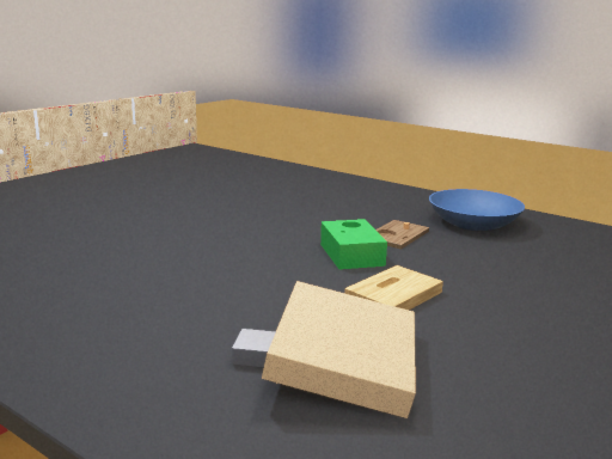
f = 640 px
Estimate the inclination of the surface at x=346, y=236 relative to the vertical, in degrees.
Around 90 degrees.
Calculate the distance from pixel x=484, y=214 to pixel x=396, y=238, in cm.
Around 25 centimeters.
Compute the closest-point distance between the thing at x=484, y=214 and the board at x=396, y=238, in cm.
Around 3 centimeters.
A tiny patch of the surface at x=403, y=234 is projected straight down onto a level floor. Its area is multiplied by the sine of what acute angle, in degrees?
Around 88 degrees.
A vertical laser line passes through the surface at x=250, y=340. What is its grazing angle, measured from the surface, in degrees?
Around 90 degrees.
